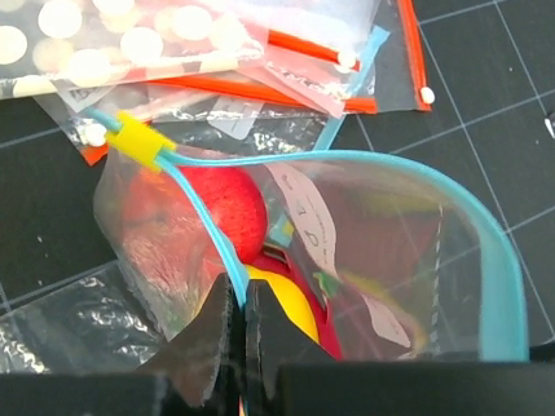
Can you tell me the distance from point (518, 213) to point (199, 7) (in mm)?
346

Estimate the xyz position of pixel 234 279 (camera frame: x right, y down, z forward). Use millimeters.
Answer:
(-11, 19, 134)

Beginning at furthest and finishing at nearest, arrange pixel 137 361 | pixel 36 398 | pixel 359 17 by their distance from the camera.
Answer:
pixel 359 17 > pixel 137 361 > pixel 36 398

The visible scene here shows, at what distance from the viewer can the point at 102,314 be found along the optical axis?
1.160ft

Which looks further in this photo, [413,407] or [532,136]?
[532,136]

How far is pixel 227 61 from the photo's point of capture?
38.1 centimetres

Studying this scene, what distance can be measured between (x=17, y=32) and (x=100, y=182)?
11.7 centimetres

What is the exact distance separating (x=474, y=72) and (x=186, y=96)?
29.0cm

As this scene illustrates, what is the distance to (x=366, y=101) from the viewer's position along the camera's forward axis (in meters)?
0.445

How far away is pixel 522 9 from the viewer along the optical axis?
1.801 feet

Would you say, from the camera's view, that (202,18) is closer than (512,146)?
Yes

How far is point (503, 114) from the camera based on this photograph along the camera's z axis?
0.512 m

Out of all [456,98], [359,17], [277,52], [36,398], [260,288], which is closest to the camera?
[36,398]

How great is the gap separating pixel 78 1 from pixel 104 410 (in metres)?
0.388

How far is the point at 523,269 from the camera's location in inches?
19.03

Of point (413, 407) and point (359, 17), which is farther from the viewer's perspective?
point (359, 17)

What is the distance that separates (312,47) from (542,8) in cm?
29.9

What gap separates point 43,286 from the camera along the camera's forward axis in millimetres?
345

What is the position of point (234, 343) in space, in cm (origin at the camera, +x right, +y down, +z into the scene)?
(-0.8, 2.6, 9.7)

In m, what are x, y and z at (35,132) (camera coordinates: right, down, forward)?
(-0.177, -0.055, 0.364)

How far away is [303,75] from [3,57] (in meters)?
0.224

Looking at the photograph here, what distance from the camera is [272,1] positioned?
0.437 metres

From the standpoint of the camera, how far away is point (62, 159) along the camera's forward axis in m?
0.366
